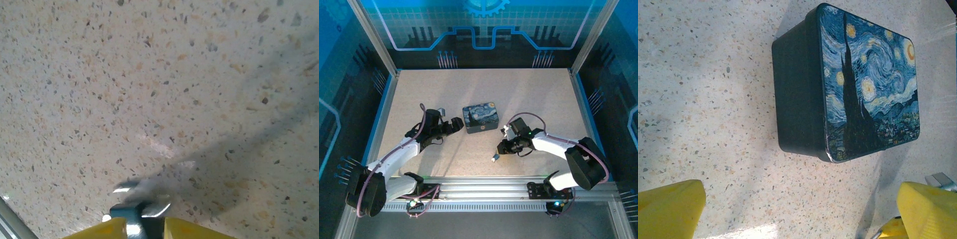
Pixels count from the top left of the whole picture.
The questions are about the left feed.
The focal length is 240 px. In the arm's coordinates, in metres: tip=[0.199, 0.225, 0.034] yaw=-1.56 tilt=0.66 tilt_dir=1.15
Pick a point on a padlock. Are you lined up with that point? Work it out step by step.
Padlock: pixel (136, 218)
Going straight down, the gripper lands at: (176, 204)
Gap right in the image: about -0.013 m
Gap up in the image: about -0.006 m
Image right, in the arm's axes = (cos(yaw), sin(yaw)) = (cos(-1.56), sin(-1.56)) = (0.011, -1.000)
Image up, in the arm's axes = (-sin(yaw), cos(yaw)) = (1.000, 0.011)
Move = gap right * image right + gap up * image up = -0.013 * (0.011, -1.000) + (-0.006) * (1.000, 0.011) = (-0.006, 0.013) m
New position = tip + move = (0.199, 0.225) + (-0.006, 0.013) = (0.193, 0.238) m
Distance to move = sqrt((-0.006)^2 + 0.013^2) = 0.014 m
Lined up (within 0.02 m)? 0.014 < 0.02, so yes
